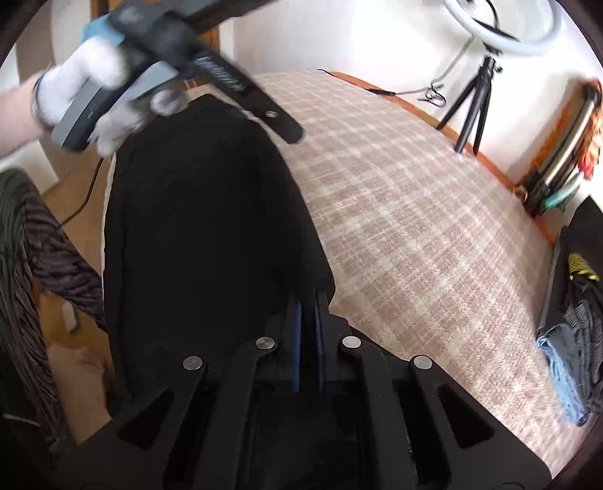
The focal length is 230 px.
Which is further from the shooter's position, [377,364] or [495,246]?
[495,246]

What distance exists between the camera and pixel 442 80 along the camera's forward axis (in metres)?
0.349

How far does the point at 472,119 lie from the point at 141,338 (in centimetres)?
54.9

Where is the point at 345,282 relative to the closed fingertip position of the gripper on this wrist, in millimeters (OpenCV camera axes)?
(31, -5, 45)

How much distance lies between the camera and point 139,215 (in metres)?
0.218

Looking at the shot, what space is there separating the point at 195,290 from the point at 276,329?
0.116 meters

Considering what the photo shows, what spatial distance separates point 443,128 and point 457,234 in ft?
1.052

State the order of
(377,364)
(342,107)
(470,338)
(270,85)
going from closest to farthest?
(377,364) → (470,338) → (342,107) → (270,85)

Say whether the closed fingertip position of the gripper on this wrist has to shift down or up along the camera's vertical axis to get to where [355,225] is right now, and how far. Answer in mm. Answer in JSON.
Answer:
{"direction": "up", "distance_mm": 50}

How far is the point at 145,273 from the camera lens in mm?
183

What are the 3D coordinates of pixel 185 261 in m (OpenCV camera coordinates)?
(-0.110, 0.019, 0.196)

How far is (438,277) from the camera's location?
182 mm

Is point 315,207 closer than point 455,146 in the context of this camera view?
Yes

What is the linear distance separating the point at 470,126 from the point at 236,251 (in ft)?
1.400

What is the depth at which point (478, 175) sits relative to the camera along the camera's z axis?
299mm

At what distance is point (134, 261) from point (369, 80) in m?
0.662

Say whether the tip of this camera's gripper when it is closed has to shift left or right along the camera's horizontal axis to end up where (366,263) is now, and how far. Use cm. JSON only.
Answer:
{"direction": "right", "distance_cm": 5.1}

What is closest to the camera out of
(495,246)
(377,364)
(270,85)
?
(377,364)

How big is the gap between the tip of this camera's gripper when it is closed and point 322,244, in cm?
7.3

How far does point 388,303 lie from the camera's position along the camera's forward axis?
0.167m

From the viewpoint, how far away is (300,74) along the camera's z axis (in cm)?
52.2

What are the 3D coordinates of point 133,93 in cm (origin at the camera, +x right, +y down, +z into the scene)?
(-11.1, -9.7, 9.8)

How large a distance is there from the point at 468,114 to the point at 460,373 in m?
0.405

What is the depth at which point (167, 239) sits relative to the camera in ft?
0.679

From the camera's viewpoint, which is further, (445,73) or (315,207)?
(445,73)

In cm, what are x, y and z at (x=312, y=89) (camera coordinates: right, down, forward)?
(2.1, -33.5, 43.4)

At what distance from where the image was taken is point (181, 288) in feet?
0.593
